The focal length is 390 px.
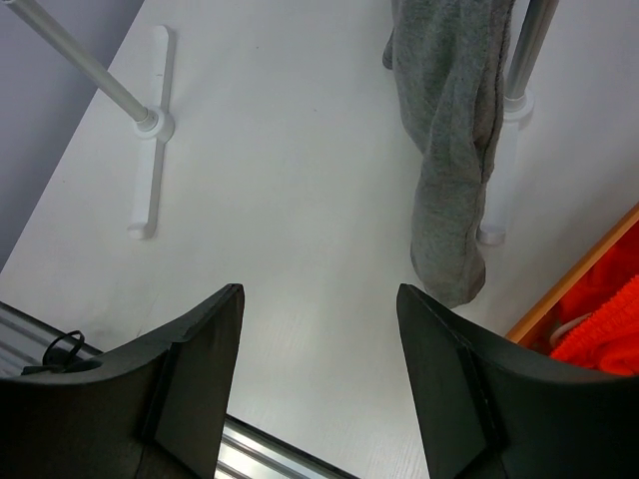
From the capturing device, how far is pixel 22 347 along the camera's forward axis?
565mm

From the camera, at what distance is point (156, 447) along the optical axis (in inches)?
2.95

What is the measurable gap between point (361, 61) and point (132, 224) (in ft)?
1.35

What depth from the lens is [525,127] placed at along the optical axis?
1.622ft

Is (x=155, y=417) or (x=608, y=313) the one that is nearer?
(x=155, y=417)

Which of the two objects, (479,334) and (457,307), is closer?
(479,334)

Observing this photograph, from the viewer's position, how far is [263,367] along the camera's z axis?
487 mm

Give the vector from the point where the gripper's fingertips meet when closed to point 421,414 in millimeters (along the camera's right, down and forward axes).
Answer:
(32, 33, -29)

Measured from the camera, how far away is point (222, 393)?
4.77 inches

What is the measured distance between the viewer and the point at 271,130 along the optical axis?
1.886 ft

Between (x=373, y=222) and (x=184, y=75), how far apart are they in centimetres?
40.7

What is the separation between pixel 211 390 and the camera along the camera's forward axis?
0.11 m

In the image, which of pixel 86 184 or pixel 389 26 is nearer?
pixel 389 26

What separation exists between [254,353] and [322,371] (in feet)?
0.30

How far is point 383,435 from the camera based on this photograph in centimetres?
43.8

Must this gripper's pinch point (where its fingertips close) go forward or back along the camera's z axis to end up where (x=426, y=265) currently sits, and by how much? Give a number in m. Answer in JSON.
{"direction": "forward", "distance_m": 0.224}

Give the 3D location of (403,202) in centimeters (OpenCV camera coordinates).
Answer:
(10.3, -5.4, 50.3)

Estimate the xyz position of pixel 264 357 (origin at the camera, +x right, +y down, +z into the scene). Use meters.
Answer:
(-0.075, 0.143, 0.490)

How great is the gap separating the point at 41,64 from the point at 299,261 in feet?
1.74

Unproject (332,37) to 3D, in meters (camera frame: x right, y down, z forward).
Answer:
(0.014, -0.316, 0.594)

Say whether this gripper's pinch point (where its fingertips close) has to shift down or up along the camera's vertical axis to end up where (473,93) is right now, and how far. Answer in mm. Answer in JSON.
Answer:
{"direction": "up", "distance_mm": 81}

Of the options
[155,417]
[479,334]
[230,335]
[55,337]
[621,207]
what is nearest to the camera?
[155,417]

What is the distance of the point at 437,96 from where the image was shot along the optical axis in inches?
7.74

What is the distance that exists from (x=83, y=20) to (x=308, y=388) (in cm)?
70.2

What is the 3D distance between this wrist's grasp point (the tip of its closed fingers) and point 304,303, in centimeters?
35.3

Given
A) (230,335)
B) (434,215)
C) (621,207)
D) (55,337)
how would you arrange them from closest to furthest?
(230,335), (434,215), (621,207), (55,337)

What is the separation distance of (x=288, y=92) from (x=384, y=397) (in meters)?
0.45
